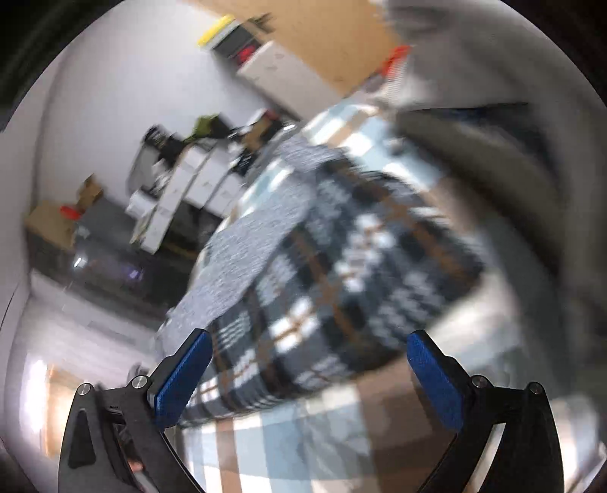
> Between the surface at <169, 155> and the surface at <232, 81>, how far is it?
roughly 697 mm
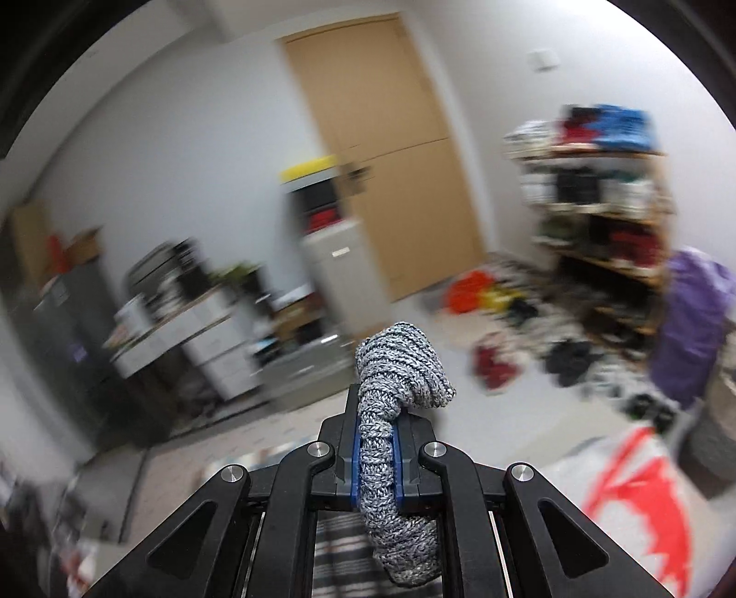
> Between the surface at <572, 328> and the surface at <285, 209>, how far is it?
roughly 1644 mm
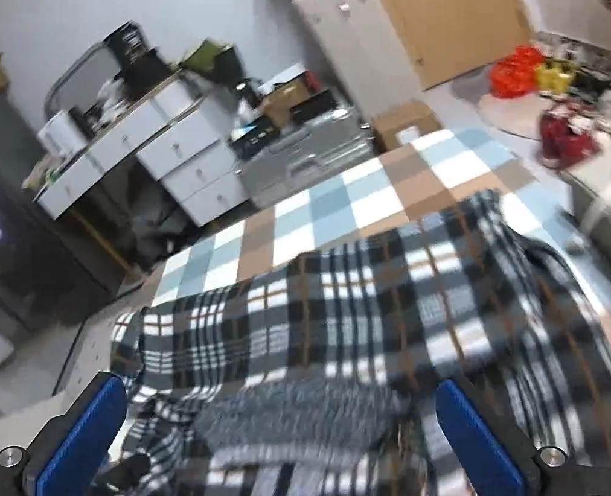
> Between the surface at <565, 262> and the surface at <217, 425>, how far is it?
roughly 320 mm
